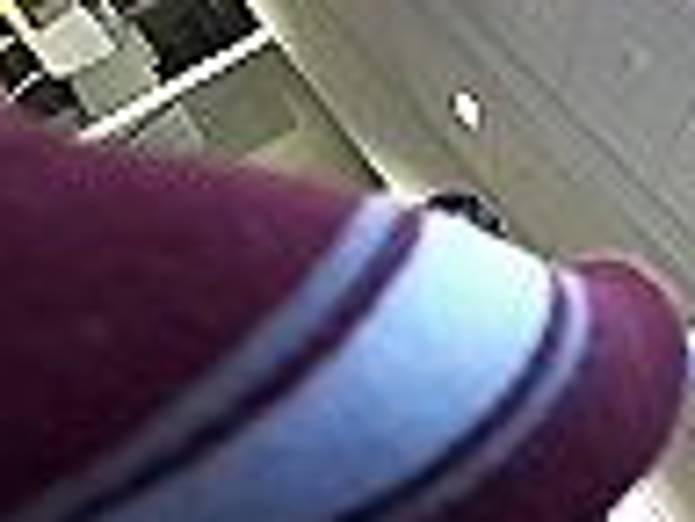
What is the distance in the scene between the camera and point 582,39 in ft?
7.555

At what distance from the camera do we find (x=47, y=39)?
120.71 inches

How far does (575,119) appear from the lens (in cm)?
262.0

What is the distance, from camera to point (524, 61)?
266.6 centimetres

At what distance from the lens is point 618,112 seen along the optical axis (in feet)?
7.837
